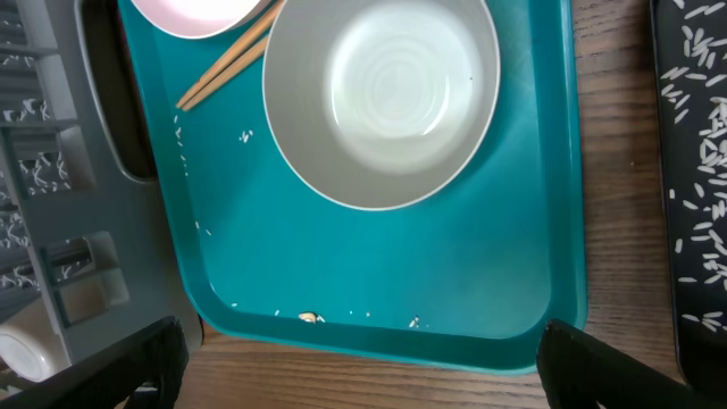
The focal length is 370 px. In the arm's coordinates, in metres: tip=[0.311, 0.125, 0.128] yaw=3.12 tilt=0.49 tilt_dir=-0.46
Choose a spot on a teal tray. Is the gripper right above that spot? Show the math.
Teal tray: pixel (466, 260)
Going straight down, the gripper lands at: (461, 216)
Gap right in the image ~ 0.005 m
Gap up in the image ~ -0.026 m
Image right, in the arm's axes = (cos(yaw), sin(yaw)) = (cos(3.12), sin(3.12)) = (-1.000, 0.022)
Image up, in the arm's axes = (-sin(yaw), cos(yaw)) = (-0.022, -1.000)
Move = gap right * image right + gap up * image up = 0.005 * (-1.000, 0.022) + (-0.026) * (-0.022, -1.000) = (-0.004, 0.026) m
New position = tip + move = (0.311, 0.125) + (-0.004, 0.026) = (0.307, 0.151) m
Distance to move = sqrt((-0.004)**2 + 0.026**2) = 0.026 m
Lined up (within 0.02 m)? 0.026 >= 0.02, so no
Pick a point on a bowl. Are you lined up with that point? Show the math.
Bowl: pixel (382, 67)
Going straight down, the gripper lands at: (461, 216)
Gap right in the image ~ -0.049 m
Gap up in the image ~ 0.083 m
Image right, in the arm's axes = (cos(yaw), sin(yaw)) = (cos(3.12), sin(3.12)) = (-1.000, 0.022)
Image up, in the arm's axes = (-sin(yaw), cos(yaw)) = (-0.022, -1.000)
Move = gap right * image right + gap up * image up = -0.049 * (-1.000, 0.022) + 0.083 * (-0.022, -1.000) = (0.047, -0.084) m
New position = tip + move = (0.311, 0.125) + (0.047, -0.084) = (0.358, 0.041) m
Distance to move = sqrt(0.047**2 + (-0.084)**2) = 0.096 m
Lined up (within 0.02 m)? 0.096 >= 0.02, so no
